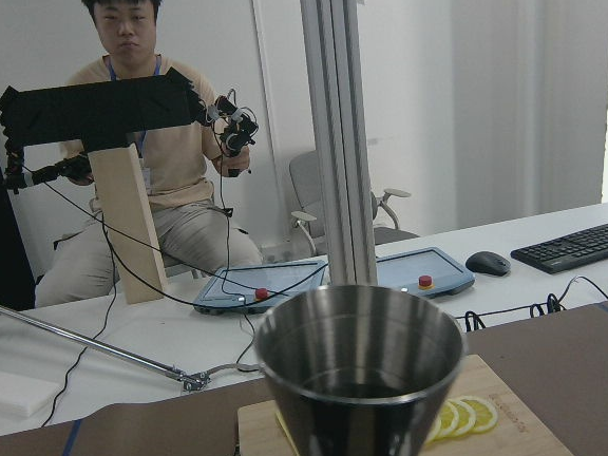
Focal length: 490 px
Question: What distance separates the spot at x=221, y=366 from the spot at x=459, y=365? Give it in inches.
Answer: 30.5in

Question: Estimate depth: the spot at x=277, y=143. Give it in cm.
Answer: 256.0cm

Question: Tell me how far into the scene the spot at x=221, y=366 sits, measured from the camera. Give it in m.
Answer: 0.920m

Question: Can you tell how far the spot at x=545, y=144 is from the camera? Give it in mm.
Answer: 2479mm

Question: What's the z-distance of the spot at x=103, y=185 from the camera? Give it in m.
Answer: 1.185m

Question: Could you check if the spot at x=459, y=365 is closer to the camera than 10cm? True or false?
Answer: false

